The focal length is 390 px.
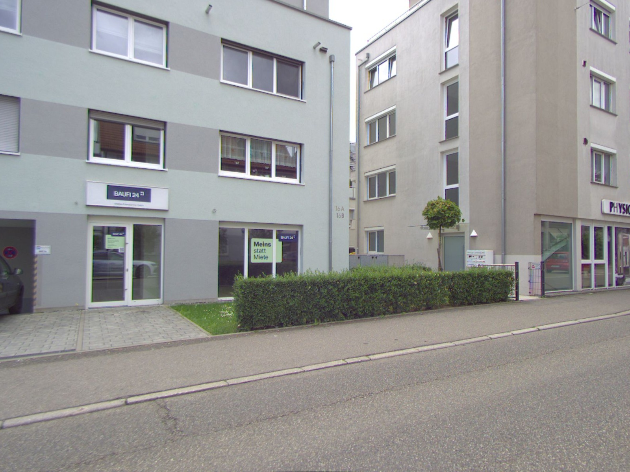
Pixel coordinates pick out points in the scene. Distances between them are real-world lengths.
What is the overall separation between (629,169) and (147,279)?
1964 cm

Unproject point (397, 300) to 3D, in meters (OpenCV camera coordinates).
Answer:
(1.99, 1.50, 9.36)

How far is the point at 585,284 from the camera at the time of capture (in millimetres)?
14425

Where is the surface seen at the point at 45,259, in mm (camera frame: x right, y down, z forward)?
(-6576, 551, 9520)

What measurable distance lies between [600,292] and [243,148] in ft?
40.7

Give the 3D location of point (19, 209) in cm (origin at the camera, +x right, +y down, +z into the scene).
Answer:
(-699, -61, 928)

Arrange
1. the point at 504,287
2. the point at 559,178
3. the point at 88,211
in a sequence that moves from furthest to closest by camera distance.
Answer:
the point at 559,178 → the point at 504,287 → the point at 88,211

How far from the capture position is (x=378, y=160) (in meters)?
19.1

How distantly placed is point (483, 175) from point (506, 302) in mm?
5403

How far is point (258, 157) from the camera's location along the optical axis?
1271cm

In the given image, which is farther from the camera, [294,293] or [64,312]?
[64,312]

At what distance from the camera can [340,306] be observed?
828 centimetres

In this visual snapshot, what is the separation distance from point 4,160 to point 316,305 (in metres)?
7.97

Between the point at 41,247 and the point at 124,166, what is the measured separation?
2.74 meters

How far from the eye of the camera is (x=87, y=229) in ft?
33.3

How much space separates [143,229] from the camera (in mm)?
12383

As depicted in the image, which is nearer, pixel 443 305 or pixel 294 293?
pixel 294 293

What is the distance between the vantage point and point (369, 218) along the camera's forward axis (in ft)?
64.6

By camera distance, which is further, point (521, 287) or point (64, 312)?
point (521, 287)

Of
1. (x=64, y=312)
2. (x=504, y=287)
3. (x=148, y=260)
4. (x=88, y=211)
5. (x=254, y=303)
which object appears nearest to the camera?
(x=254, y=303)

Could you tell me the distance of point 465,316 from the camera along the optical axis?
334 inches

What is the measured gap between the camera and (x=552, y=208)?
1301 centimetres

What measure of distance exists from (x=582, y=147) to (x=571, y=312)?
7.82 m
